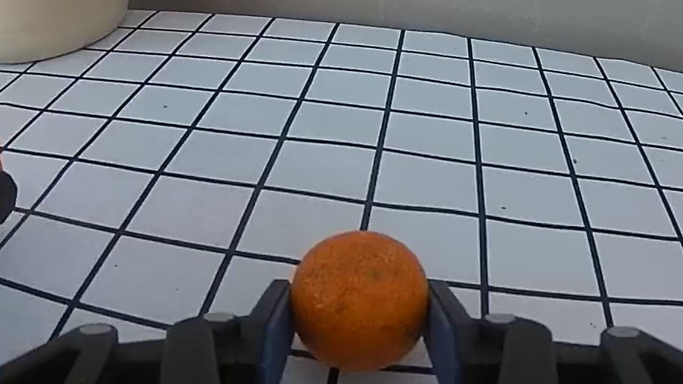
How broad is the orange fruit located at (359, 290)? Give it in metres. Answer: Close to 0.032 metres.
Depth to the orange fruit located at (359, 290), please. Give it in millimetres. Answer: 126 millimetres or so.
